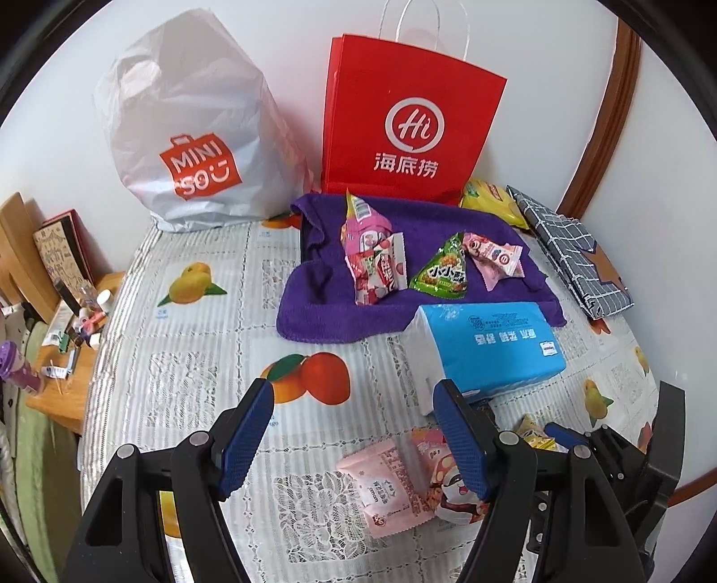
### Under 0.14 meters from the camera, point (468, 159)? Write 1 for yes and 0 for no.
0

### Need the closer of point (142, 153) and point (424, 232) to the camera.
point (142, 153)

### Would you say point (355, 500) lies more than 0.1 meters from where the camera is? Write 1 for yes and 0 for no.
1

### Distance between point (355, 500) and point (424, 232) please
about 0.355 meters

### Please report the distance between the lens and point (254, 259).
about 0.317 meters

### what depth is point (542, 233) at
about 0.419 meters

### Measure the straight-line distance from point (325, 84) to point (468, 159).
about 0.257 meters

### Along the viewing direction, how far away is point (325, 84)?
about 0.327 meters

